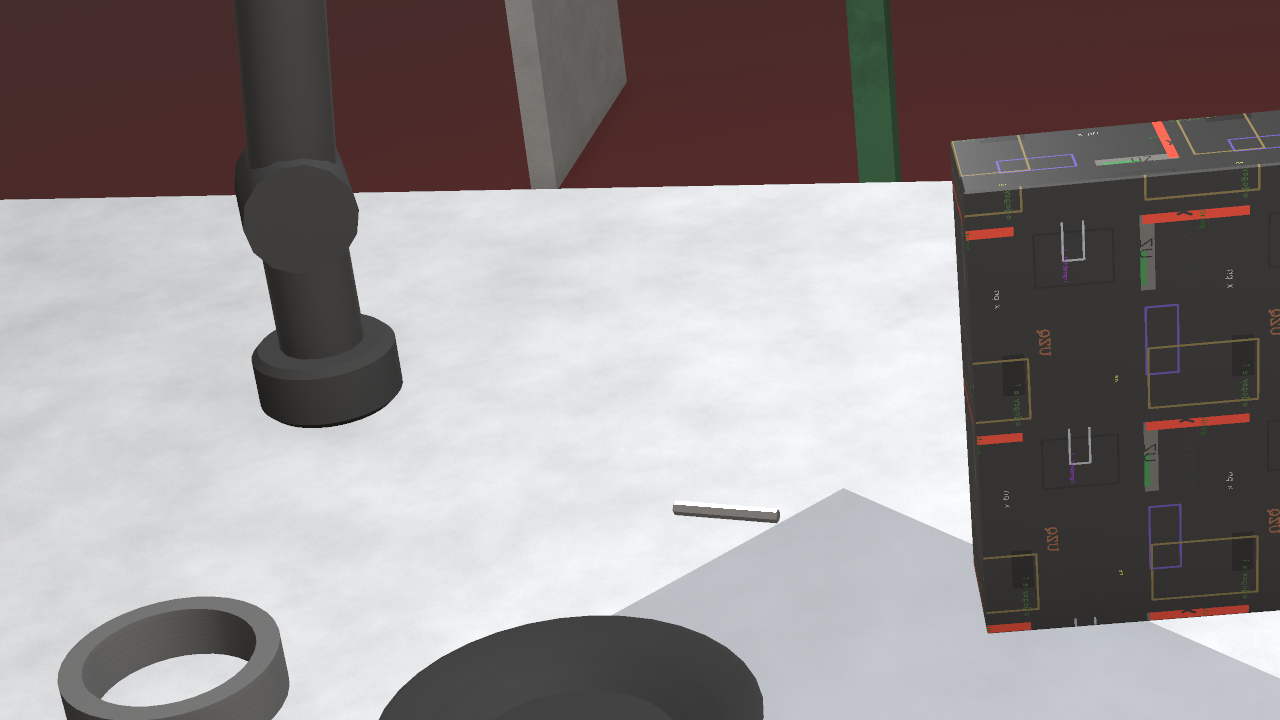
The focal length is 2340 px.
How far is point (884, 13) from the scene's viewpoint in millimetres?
2622

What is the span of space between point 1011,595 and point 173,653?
37.6 centimetres

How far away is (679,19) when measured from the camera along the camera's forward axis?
4.373 metres

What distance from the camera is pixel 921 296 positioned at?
1320 mm

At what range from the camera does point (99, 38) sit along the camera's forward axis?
15.351 feet

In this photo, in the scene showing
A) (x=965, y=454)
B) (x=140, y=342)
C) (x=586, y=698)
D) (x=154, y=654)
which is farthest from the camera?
(x=140, y=342)

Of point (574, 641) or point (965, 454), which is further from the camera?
point (965, 454)

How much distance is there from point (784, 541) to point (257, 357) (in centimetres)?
33.5

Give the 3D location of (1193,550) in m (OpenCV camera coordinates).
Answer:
(0.232, 0.080, 0.981)

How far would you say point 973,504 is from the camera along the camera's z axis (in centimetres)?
101.7

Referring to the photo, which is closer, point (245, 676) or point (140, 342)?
point (245, 676)

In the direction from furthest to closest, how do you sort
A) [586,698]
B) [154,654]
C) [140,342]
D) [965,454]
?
[140,342], [965,454], [154,654], [586,698]

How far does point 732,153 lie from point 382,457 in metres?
2.551

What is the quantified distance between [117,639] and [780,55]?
3.187 m

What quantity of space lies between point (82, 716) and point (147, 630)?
0.236 ft

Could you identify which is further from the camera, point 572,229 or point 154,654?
point 572,229

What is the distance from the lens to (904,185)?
1469 millimetres

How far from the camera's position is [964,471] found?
1136 millimetres

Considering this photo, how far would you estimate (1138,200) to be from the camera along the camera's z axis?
0.912 m

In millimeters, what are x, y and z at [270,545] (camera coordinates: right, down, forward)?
(-181, 91, 1146)

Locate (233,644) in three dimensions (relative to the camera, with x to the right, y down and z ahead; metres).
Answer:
(-0.183, 0.128, 1.054)

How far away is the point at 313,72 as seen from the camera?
3.905 feet

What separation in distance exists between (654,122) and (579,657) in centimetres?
293.7
